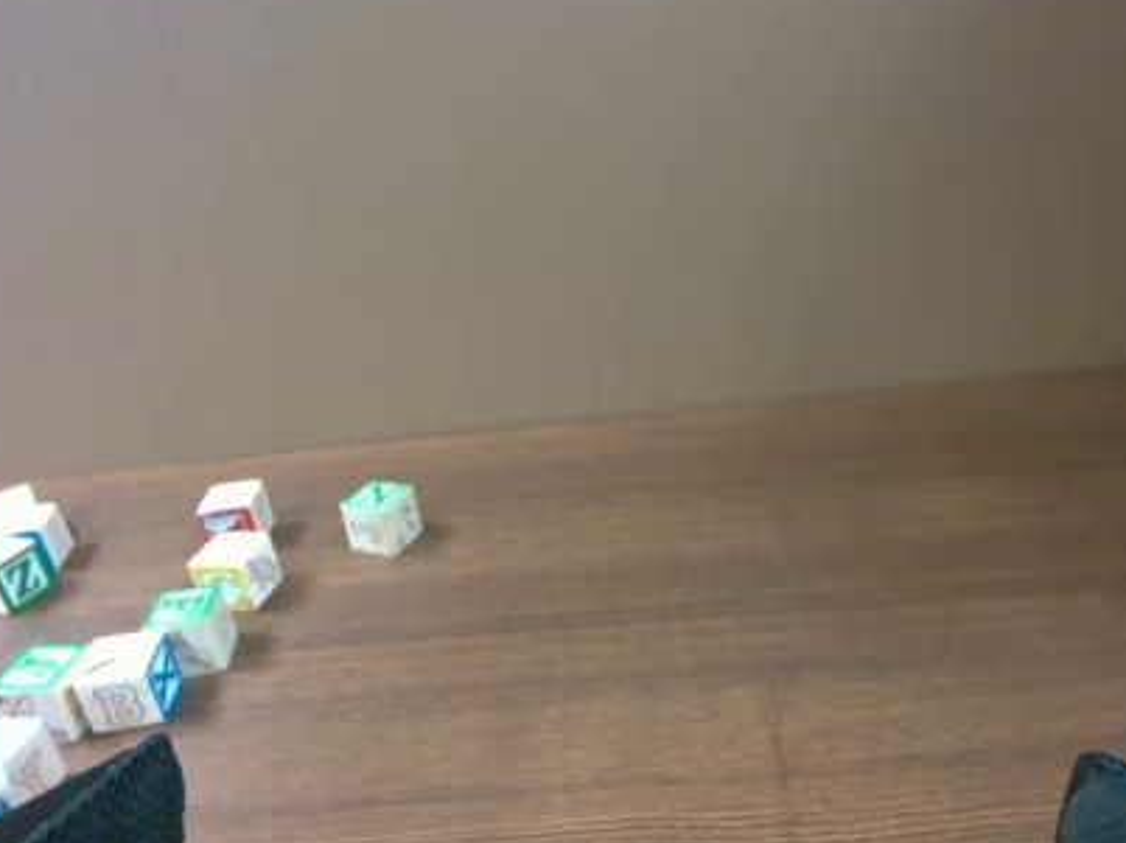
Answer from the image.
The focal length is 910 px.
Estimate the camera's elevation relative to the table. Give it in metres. 0.257 m.
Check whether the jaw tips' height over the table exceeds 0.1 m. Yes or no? Yes.
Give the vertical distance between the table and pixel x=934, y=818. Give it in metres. 0.000 m.
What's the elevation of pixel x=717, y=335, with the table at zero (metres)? 0.050 m.
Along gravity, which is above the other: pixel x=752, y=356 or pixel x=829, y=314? Pixel x=829, y=314.
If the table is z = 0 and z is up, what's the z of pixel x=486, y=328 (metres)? 0.072 m.
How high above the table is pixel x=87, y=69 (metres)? 0.252 m.
